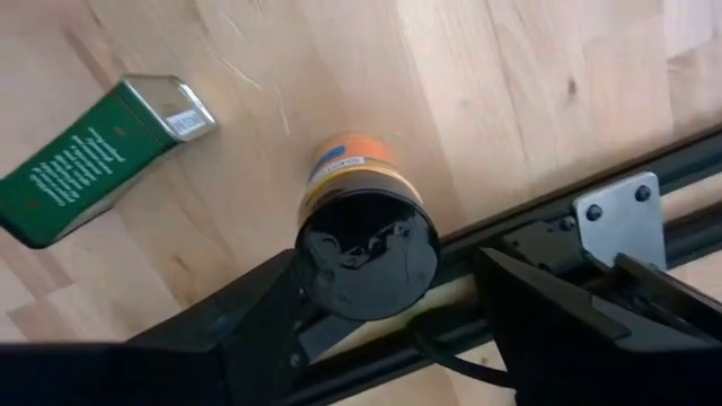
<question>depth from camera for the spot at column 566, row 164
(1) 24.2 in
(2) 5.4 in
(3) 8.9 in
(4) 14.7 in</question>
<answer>(3) 8.9 in</answer>
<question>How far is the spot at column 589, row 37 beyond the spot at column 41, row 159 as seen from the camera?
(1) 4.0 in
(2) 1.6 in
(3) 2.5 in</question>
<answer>(3) 2.5 in</answer>
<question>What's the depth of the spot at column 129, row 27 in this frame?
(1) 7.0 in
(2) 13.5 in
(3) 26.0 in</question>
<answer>(1) 7.0 in</answer>
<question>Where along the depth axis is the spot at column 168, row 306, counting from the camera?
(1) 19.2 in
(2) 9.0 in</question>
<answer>(2) 9.0 in</answer>
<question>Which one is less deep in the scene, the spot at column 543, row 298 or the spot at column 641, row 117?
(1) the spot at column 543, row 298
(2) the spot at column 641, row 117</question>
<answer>(1) the spot at column 543, row 298</answer>
